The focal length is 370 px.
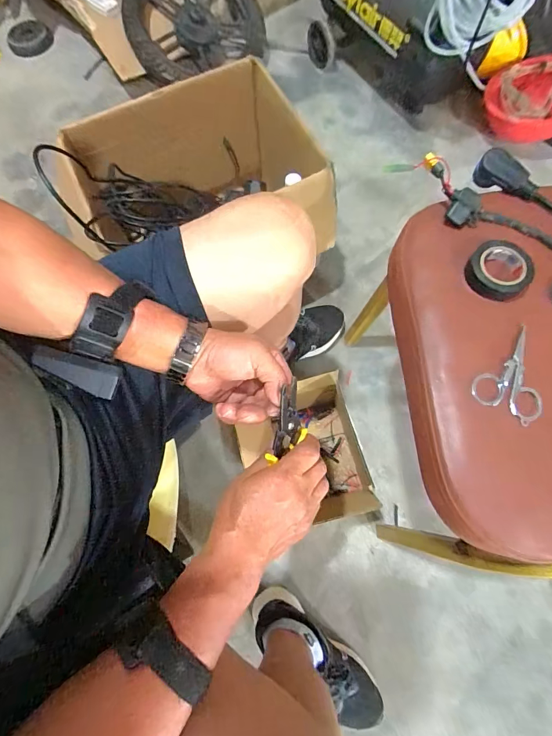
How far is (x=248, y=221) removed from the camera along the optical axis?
37.2 centimetres

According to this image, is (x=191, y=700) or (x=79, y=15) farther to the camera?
(x=79, y=15)

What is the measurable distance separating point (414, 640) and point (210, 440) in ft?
1.673

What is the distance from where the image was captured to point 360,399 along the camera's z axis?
802mm

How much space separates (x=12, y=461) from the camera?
0.235 m

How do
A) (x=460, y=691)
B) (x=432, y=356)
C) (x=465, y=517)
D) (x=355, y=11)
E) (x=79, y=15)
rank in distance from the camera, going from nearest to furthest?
(x=465, y=517)
(x=432, y=356)
(x=460, y=691)
(x=355, y=11)
(x=79, y=15)

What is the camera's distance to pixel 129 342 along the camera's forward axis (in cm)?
33.1

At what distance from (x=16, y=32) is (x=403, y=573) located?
72.86 inches

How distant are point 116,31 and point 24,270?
3.813 feet

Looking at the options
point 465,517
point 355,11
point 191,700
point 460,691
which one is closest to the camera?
point 191,700

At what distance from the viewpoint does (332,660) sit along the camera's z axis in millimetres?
585

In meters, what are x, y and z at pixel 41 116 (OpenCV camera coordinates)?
(-0.694, -0.744, 1.110)

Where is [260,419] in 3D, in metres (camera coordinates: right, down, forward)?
(-0.015, 0.049, 0.356)

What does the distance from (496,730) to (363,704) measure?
22.4 centimetres

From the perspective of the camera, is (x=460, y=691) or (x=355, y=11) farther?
(x=355, y=11)

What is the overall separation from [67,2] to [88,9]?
3.45 inches

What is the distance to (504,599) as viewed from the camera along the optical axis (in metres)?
0.668

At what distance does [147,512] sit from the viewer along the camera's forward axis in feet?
1.390

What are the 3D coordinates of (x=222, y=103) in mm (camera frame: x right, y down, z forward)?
(-105, -511, 723)

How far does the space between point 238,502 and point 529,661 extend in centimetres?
67.7

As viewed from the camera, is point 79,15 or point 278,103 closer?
point 278,103

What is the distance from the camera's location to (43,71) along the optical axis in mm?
1152

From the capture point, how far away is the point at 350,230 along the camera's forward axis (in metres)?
0.898
